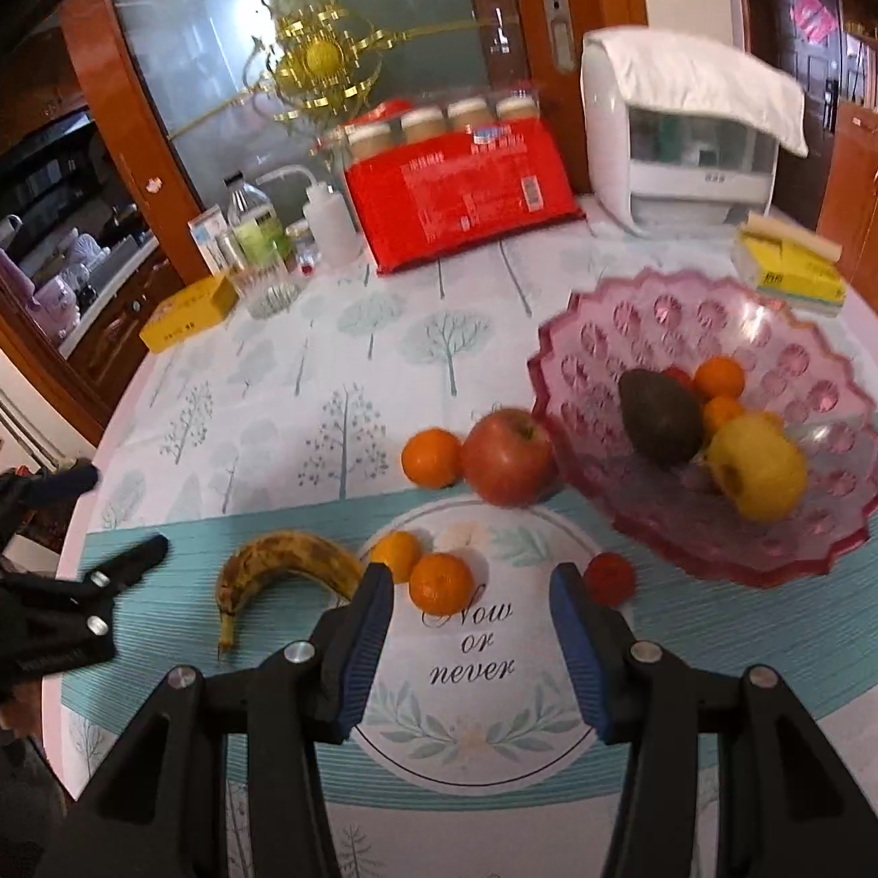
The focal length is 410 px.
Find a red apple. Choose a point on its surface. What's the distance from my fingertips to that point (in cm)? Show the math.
Where the fingertips would meet: at (474, 578), depth ≈ 12.9 cm
Red apple: at (508, 456), depth ≈ 25.1 cm
Ahead = object depth − fingertip depth = 25.1 − 12.9 = 12.2 cm
Right of the fingertips ≈ 2.2 cm
Down from the fingertips ≈ -4.1 cm
Distance = √(ahead² + right² + down²) = √(12.2² + 2.2² + (-4.1)²) = 13.1 cm
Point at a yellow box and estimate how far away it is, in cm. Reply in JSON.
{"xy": [190, 315], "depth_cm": 51.2}
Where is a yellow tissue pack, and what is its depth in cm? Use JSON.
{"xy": [791, 267], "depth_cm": 32.0}
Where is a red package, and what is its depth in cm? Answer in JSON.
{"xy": [463, 193], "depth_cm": 42.9}
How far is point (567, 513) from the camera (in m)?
0.279
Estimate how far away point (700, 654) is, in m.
0.209
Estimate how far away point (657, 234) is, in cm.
45.5
